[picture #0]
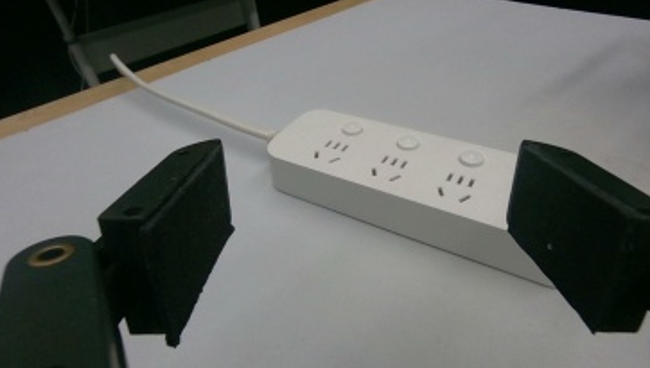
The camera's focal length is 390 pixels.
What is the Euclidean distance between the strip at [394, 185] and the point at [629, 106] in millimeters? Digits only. 249
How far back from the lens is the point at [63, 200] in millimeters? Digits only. 302
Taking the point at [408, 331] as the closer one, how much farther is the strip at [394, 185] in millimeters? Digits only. 39
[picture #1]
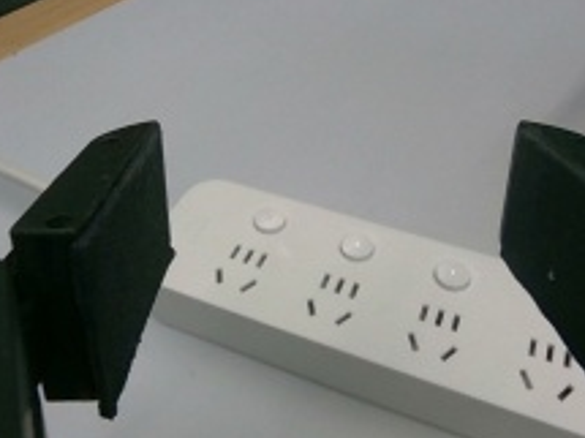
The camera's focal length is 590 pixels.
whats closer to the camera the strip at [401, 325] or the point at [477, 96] strip at [401, 325]
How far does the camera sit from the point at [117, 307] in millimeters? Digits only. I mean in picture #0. 76
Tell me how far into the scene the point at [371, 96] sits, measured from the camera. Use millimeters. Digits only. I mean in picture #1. 389
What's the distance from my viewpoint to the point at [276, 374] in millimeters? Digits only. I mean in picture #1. 257
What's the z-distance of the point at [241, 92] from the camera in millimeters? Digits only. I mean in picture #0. 412
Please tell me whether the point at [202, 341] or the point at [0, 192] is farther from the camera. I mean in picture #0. point at [0, 192]
